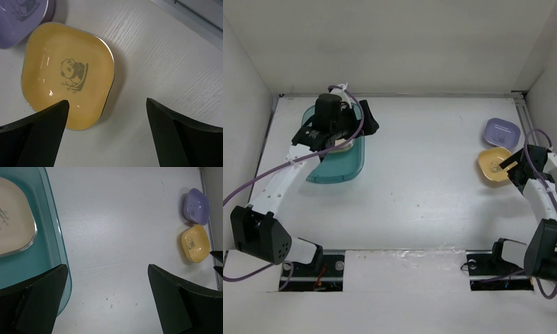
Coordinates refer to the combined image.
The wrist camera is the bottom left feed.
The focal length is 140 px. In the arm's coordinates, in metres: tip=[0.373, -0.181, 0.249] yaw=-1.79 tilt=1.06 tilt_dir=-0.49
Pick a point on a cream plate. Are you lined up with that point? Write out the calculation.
Cream plate: at (14, 219)
Spot straight below the gripper: (71, 267)
Offset right in the image ≈ -0.124 m
Offset up in the image ≈ 0.097 m
Image right, in the arm's axes = (cos(yaw), sin(yaw)) = (cos(-1.79), sin(-1.79)) = (-0.217, -0.976)
Image up, in the arm's axes = (-sin(yaw), cos(yaw)) = (0.976, -0.217)
Move = offset right × image right + offset up × image up = -0.124 × (-0.217, -0.976) + 0.097 × (0.976, -0.217) = (0.122, 0.100) m
Target = tip + move = (0.373, -0.181) + (0.122, 0.100) = (0.495, -0.081) m
Distance to move = √(0.122² + 0.100²) = 0.158 m
Lined up (within 0.02 m)? 0.158 ≥ 0.02, so no
